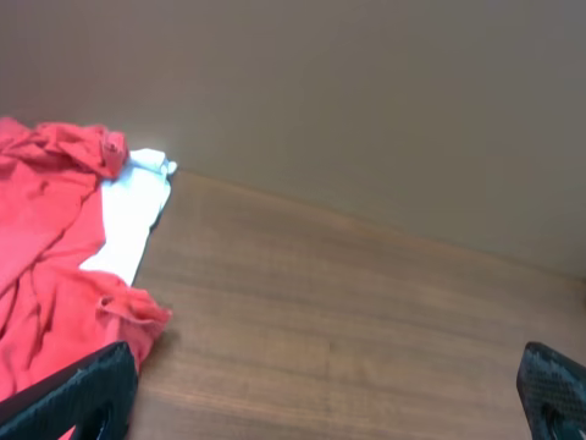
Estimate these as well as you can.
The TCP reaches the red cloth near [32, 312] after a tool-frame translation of 22.6 centimeters to the left, 12.1 centimeters down and 16.6 centimeters forward.
